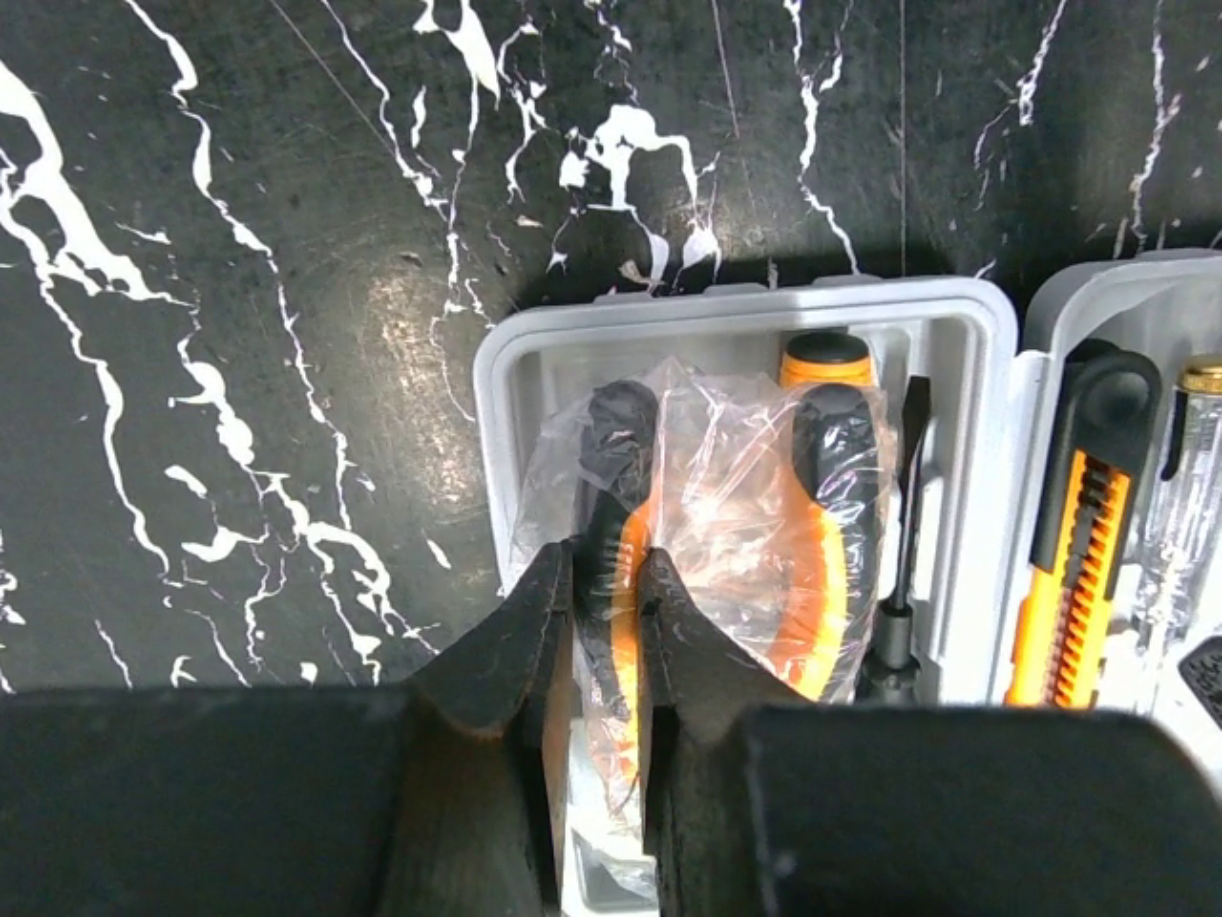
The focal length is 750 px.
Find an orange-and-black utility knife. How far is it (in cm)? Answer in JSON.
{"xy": [1110, 390], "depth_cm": 17.1}
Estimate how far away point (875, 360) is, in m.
0.181
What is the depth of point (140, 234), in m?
0.172
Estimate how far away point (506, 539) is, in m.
0.184
